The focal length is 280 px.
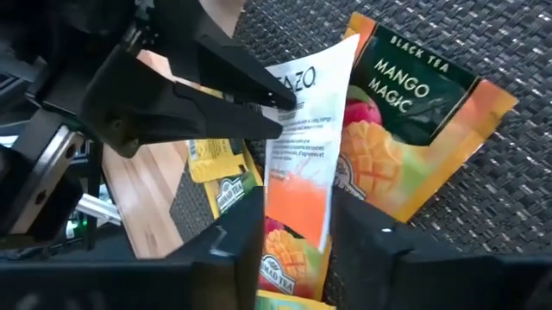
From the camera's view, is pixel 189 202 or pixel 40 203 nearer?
pixel 40 203

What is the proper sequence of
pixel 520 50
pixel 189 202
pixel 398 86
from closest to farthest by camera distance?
pixel 520 50
pixel 398 86
pixel 189 202

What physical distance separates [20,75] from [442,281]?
0.162 m

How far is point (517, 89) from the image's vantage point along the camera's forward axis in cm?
8.1

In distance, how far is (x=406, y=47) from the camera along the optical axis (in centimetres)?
10.1

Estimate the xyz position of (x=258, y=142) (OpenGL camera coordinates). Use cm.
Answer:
(-0.9, 0.7, -16.8)

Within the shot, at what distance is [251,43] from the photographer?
0.533ft

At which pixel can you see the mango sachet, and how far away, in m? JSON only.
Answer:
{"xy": [405, 146], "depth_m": 0.105}

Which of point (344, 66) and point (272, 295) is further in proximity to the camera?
point (272, 295)

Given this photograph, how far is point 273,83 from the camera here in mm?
137

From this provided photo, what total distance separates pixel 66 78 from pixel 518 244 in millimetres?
167

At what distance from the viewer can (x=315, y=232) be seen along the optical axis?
12.3cm

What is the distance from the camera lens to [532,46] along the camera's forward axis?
7.8cm

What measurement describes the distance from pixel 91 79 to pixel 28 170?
0.041 m

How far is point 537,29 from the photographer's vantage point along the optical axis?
0.077 meters

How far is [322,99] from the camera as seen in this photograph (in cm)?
12.3

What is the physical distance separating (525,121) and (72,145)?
0.163 m

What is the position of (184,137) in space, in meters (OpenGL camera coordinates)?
(-0.044, 0.008, -0.140)
